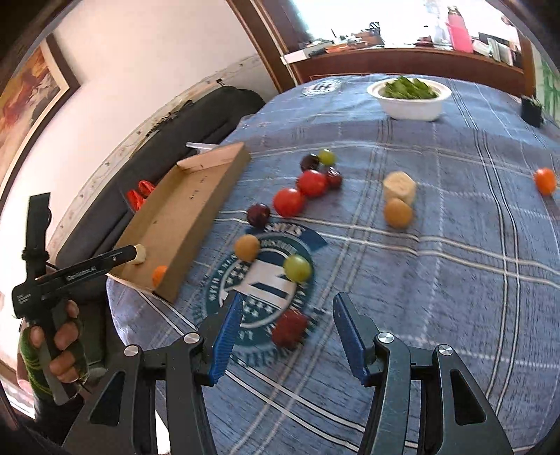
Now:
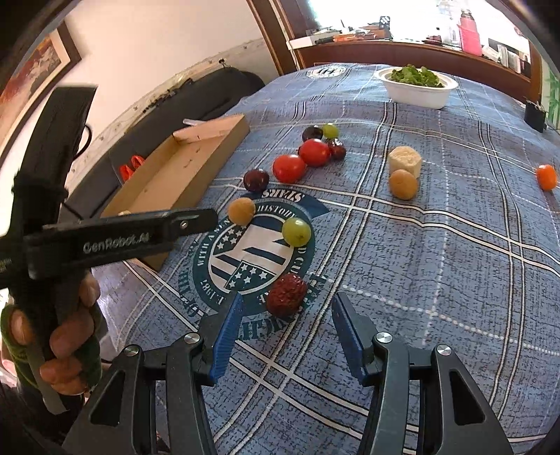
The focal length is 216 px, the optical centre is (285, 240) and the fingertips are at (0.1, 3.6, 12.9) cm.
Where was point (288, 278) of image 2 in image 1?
[292, 311]
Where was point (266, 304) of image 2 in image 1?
[273, 335]
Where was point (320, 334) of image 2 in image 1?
[320, 361]
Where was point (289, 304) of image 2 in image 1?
[292, 334]
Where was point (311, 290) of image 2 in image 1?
[312, 322]
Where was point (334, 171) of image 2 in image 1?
[331, 202]
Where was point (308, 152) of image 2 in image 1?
[306, 184]
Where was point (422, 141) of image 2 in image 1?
[417, 160]
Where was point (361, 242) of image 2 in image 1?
[358, 274]
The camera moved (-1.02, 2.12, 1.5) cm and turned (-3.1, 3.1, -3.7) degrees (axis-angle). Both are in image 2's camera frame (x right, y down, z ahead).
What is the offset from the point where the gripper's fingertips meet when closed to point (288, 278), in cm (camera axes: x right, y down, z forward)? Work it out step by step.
Match in image 1: (292, 311)
Lens distortion: too large to triangulate
Depth by eye ≈ 14.4 cm
Right of the camera = (x - centre x) · depth / focal length = (288 - 285) · 14.4 / 216 = 0.2 cm
Down from the camera = (y - centre y) · depth / focal length = (278 - 240) · 14.4 / 216 = 2.5 cm
Offset = (right, down, depth) - fingertips = (0.2, 2.5, 14.4) - (0.1, 3.6, 12.9) = (0.1, -1.1, 1.5) cm
Would closing now pinch that exact spot? no
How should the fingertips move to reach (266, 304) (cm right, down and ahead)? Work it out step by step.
Match in image 1: (273, 335)
Lens distortion: too large to triangulate
Depth by eye ≈ 14.3 cm
Right of the camera ≈ -1.3 cm
Down from the camera ≈ 4.4 cm
Offset = (right, down, depth) - fingertips = (-1.3, 4.4, 14.3) - (0.1, 3.6, 12.9) = (-1.4, 0.8, 1.4) cm
Would closing now pinch that exact spot? maybe
